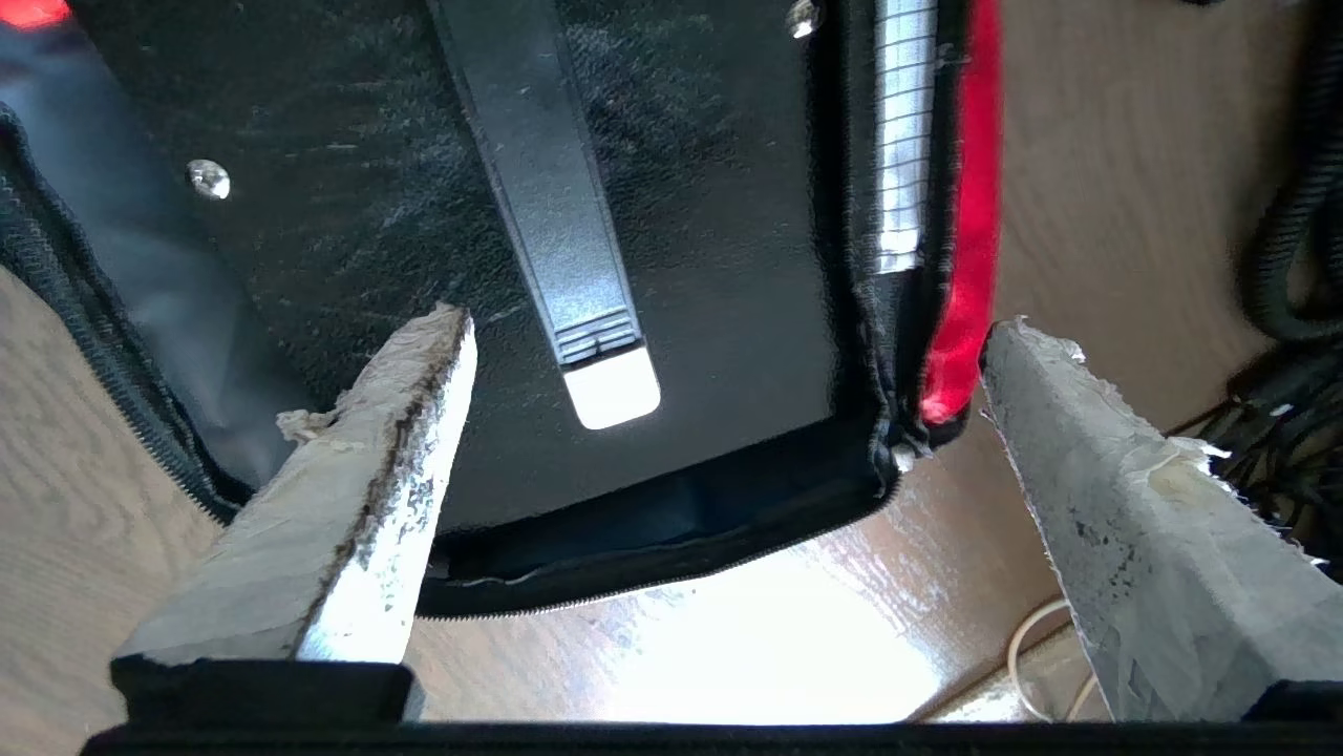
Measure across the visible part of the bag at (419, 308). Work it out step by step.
Physical size ~ 25.0 cm
Endpoints: (54, 308), (988, 308)
Size in pixels = 988 - 54 = 934 px
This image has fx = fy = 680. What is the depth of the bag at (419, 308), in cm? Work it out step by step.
Depth = focal length * physical size / size in pixels = 680 * 25.0 / 934 = 18.2 cm
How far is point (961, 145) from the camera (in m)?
0.18
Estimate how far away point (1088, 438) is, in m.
0.09
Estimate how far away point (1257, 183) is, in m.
0.41
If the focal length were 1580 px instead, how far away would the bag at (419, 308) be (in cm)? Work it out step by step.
Depth = focal length * physical size / size in pixels = 1580 * 25.0 / 934 = 42.3 cm
